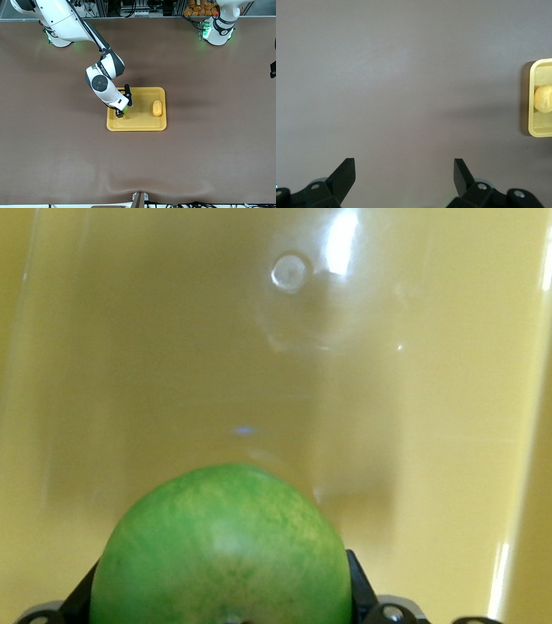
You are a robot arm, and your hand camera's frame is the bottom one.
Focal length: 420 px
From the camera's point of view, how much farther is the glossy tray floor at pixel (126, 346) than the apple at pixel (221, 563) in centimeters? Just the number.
6.5
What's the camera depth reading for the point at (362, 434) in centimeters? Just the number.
16.9
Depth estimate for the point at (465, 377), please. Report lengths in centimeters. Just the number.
17.2
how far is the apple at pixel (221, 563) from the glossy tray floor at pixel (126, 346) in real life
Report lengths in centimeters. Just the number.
10.3
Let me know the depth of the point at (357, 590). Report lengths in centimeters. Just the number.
12.3
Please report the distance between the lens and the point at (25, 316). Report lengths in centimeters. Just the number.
16.3
